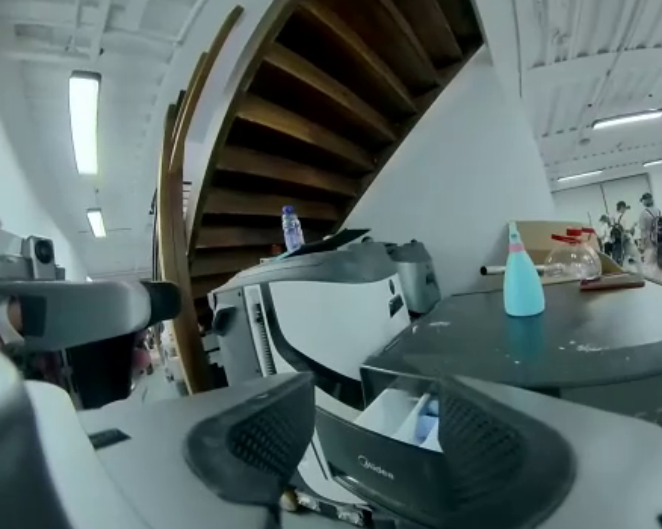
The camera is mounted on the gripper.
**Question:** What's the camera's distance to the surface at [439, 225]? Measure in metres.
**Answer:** It's 1.582 m away.

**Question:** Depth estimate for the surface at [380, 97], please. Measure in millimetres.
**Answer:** Its depth is about 1317 mm.

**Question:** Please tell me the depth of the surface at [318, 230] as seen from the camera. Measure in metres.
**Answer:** About 2.156 m from the camera.

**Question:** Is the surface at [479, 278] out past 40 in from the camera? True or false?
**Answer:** True.

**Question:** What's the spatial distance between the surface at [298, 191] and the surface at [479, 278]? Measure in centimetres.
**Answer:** 151.2 cm

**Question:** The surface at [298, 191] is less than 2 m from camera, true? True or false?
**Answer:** True.

